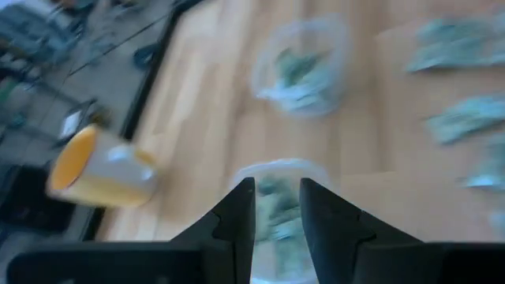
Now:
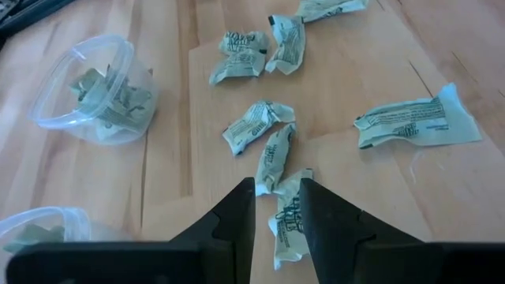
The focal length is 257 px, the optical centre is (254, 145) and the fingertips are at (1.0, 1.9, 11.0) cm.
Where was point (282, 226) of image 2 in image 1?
out of view
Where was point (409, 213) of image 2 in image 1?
out of view
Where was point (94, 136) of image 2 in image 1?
[280, 105]
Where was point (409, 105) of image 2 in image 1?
out of view
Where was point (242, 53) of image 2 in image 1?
[459, 41]
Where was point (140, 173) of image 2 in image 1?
[332, 144]
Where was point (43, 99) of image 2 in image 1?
[255, 68]
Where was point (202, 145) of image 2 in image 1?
[402, 127]
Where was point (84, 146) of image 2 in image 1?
[268, 113]
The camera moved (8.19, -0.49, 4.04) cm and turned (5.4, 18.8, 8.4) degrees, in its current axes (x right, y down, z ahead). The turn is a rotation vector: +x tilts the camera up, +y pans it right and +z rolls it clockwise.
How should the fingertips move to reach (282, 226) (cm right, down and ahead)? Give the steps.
Match in image 1: out of view, so can't triangulate
Depth ≈ 13.8 cm
Right of the camera = (x - centre x) · depth / focal length = (282 - 254) · 13.8 / 257 = 1.5 cm
Down from the camera = (y - centre y) · depth / focal length = (226 - 145) · 13.8 / 257 = 4.3 cm
From the fingertips = (right, down, depth) - fingertips = (1.5, 4.3, 13.8) - (1.0, 1.9, 11.0) = (0.5, 2.4, 2.8) cm
Is that point where the fingertips would close? no
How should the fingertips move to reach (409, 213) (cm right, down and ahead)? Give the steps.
Match in image 1: out of view, so can't triangulate
Depth ≈ 12.4 cm
Right of the camera = (x - centre x) · depth / focal length = (409 - 254) · 12.4 / 257 = 7.5 cm
Down from the camera = (y - centre y) · depth / focal length = (213 - 145) · 12.4 / 257 = 3.3 cm
From the fingertips = (right, down, depth) - fingertips = (7.5, 3.3, 12.4) - (1.0, 1.9, 11.0) = (6.5, 1.4, 1.4) cm
Is that point where the fingertips would close? no
